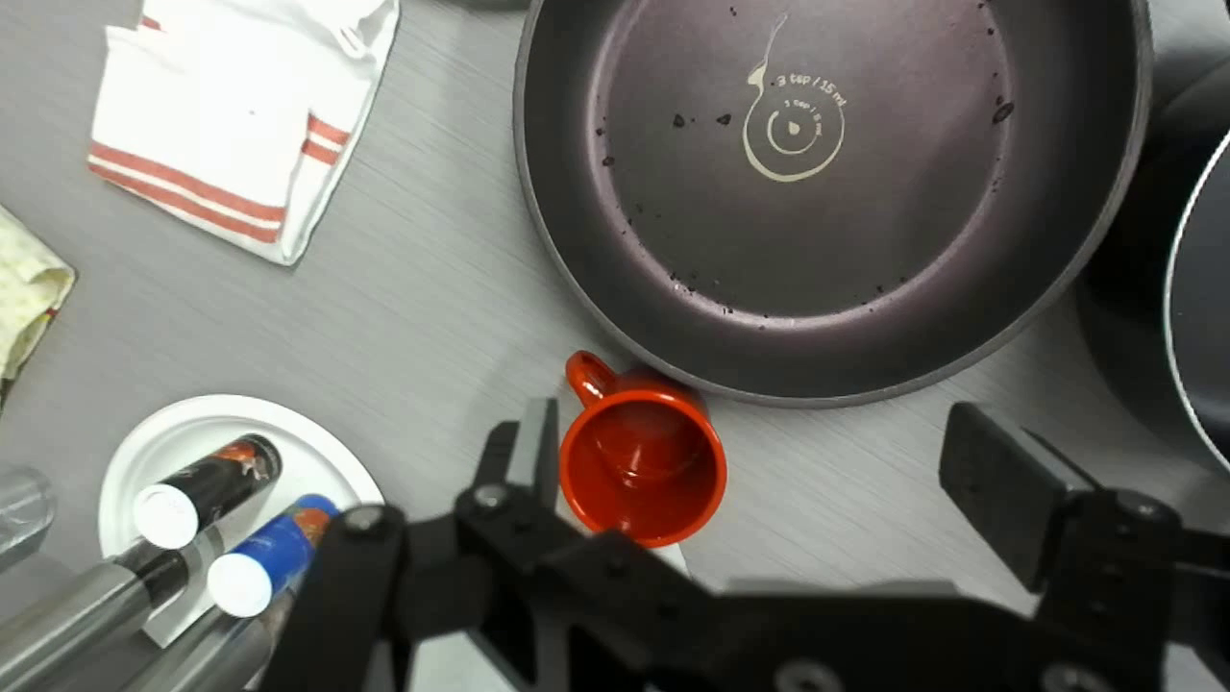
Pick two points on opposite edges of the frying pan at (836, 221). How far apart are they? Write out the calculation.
Physical size ≈ 29.4 cm
Edges: (528, 203), (1119, 203)
Apparent size = 1119 - 528 = 591 px
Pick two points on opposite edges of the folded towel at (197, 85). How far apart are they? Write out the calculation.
Physical size ≈ 15.7 cm
Edges: (105, 55), (358, 139)
Apparent size = √((358 - 105)² + (139 - 55)²) = 267 px
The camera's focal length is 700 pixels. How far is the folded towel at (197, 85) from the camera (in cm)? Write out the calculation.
Depth = focal length · physical size / apparent size = 700 · 15.7 / 267 = 41.2 cm
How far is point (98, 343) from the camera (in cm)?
48.6
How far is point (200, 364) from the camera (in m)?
0.481
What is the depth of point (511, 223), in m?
0.436
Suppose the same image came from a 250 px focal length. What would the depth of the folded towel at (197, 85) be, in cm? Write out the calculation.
Depth = focal length · physical size / apparent size = 250 · 15.7 / 267 = 14.7 cm
